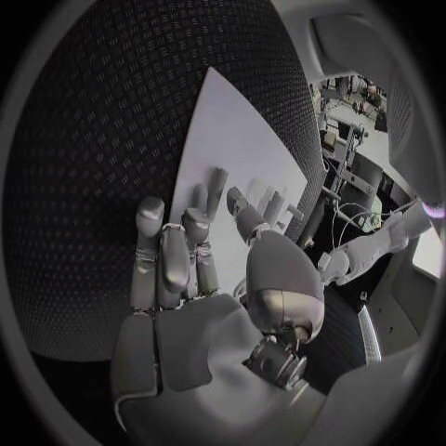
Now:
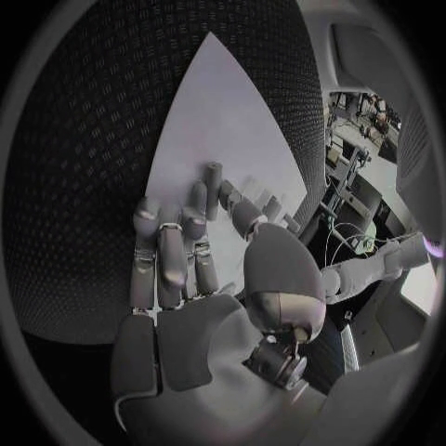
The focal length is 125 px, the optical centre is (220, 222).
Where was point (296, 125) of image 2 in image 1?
[289, 124]
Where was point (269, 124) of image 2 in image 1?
[266, 131]
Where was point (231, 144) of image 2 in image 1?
[237, 156]
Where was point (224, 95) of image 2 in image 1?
[227, 117]
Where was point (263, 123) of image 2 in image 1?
[260, 131]
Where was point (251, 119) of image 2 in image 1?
[250, 131]
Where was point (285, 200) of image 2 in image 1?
[287, 192]
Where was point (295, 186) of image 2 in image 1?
[294, 178]
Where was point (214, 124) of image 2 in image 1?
[221, 142]
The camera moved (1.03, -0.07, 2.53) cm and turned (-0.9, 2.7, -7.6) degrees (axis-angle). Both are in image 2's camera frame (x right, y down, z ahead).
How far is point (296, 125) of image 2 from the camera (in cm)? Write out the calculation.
In image 1: (289, 124)
Lens distortion: too large to triangulate
Depth ≈ 15.4 cm
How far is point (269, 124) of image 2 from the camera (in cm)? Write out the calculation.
In image 1: (266, 131)
Lens distortion: too large to triangulate
Depth ≈ 12.4 cm
